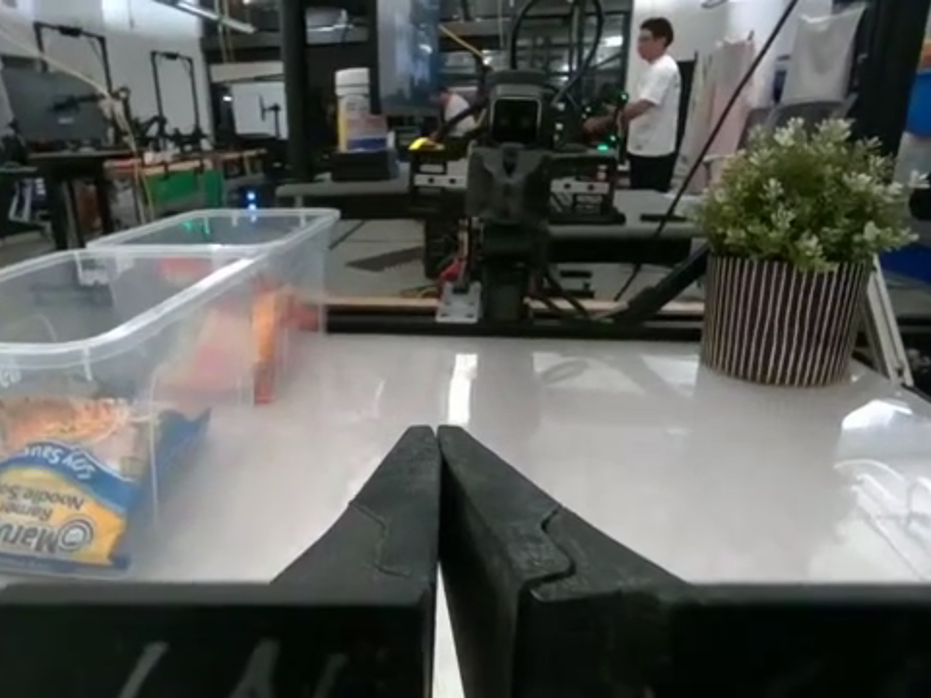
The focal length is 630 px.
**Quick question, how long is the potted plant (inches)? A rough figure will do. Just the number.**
9

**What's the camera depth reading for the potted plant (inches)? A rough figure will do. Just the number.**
21

